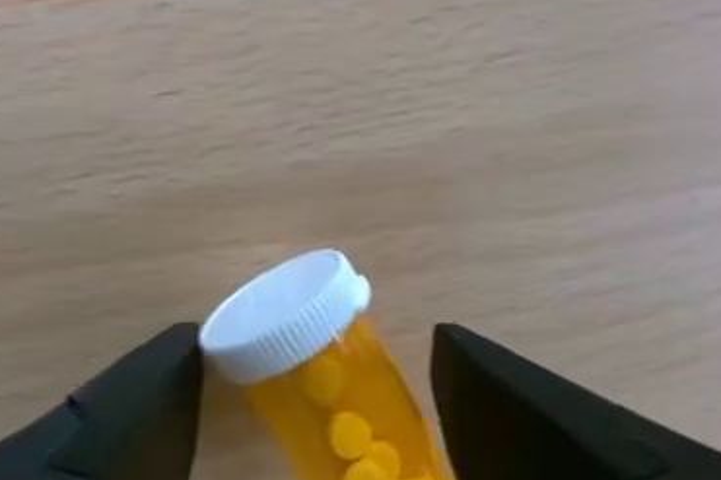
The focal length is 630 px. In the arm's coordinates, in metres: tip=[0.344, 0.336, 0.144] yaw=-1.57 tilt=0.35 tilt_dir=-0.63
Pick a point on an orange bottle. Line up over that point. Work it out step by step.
Orange bottle: at (343, 424)
Spot straight below the gripper: (328, 353)
Gap right in the image ≈ -0.002 m
Gap up in the image ≈ -0.007 m
Image right, in the arm's axes = (cos(yaw), sin(yaw)) = (cos(-1.57), sin(-1.57)) = (0.001, -1.000)
Image up, in the arm's axes = (-sin(yaw), cos(yaw)) = (1.000, 0.001)
Move = gap right * image right + gap up * image up = -0.002 * (0.001, -1.000) + (-0.007) * (1.000, 0.001) = (-0.007, 0.002) m
Target = tip + move = (0.344, 0.336) + (-0.007, 0.002) = (0.337, 0.338) m
Distance to move = sqrt((-0.007)^2 + 0.002^2) = 0.007 m
Already lined up (within 0.02 m)? 0.007 < 0.02, so yes
